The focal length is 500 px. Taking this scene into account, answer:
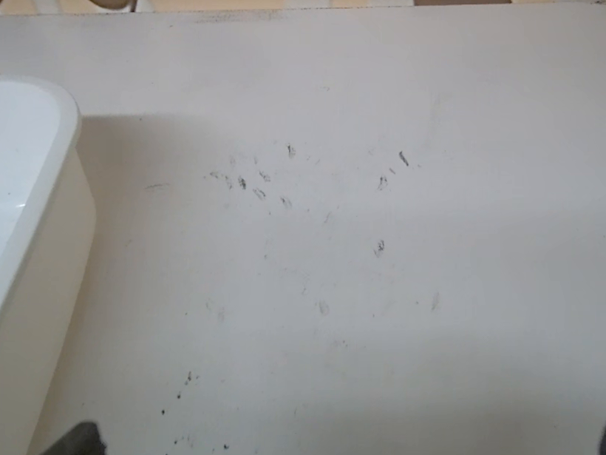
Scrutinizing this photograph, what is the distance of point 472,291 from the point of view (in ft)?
0.774

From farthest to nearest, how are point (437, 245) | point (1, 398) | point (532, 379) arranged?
point (437, 245) → point (532, 379) → point (1, 398)

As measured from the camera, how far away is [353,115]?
0.334 metres

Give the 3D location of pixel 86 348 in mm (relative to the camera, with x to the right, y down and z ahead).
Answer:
(-94, 48, 236)

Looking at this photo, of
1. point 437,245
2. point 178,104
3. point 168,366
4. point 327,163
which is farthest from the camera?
point 178,104

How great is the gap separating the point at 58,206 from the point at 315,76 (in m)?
0.216

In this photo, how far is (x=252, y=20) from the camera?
0.435m

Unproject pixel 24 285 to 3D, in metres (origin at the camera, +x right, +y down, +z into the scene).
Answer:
(-0.096, 0.017, 0.186)

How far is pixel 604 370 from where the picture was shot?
0.206 metres

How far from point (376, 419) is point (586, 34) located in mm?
353

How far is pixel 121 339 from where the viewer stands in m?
0.236

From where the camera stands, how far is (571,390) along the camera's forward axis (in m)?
0.202

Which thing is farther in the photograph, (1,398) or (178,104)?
(178,104)

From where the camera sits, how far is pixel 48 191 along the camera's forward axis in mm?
198

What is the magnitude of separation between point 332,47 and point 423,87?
0.290ft

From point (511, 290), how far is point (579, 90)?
0.600 feet

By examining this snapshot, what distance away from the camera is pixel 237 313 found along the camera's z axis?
0.240 m

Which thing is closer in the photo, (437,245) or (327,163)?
(437,245)

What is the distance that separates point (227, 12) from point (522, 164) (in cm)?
30.0

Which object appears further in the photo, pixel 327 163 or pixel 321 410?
pixel 327 163

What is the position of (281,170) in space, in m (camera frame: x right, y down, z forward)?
(-0.011, -0.034, 0.301)

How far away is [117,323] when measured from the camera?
0.242 metres

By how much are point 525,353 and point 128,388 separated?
169 millimetres
